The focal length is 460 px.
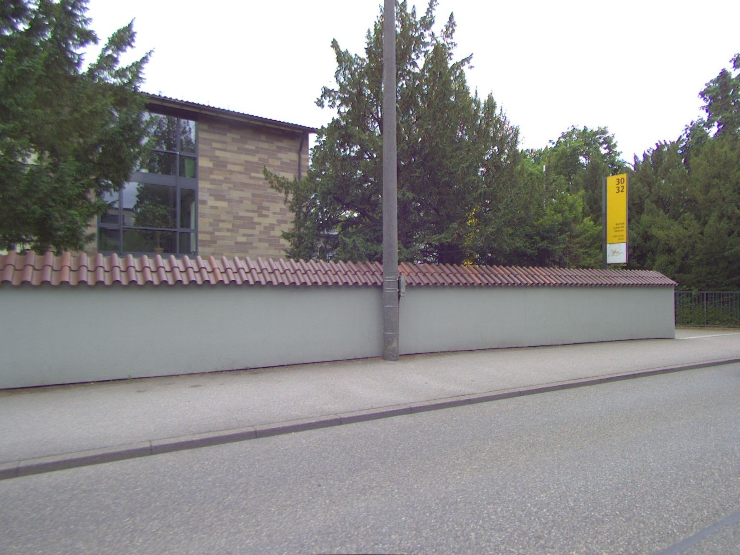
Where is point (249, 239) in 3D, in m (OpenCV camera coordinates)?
(-5.29, -1.59, 19.80)

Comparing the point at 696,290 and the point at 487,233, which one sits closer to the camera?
the point at 487,233

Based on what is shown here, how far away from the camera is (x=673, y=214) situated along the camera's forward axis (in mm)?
25334

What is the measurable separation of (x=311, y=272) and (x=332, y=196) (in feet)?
12.1

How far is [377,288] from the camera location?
9.32 meters

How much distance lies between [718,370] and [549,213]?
635 cm

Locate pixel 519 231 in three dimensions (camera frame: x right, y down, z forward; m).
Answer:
(4.20, -1.23, 12.86)

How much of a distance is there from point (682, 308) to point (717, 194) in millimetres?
5159

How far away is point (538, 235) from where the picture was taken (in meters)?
13.5

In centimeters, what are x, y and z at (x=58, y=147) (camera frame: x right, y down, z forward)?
(-689, -276, 1001)

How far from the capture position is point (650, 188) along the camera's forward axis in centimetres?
2414

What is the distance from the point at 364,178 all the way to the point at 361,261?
2.91 m

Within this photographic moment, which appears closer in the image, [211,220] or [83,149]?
[83,149]

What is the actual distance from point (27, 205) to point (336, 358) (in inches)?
228

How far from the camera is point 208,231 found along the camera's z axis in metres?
18.8

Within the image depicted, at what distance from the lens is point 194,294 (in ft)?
24.6

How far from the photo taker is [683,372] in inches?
335

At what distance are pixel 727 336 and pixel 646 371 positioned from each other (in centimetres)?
927

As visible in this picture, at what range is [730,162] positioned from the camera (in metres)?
20.6

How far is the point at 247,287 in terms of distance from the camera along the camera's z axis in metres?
7.95

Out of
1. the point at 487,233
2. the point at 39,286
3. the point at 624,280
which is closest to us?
the point at 39,286

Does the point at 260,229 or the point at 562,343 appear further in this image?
the point at 260,229

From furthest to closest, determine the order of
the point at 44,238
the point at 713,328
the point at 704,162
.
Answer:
1. the point at 704,162
2. the point at 713,328
3. the point at 44,238
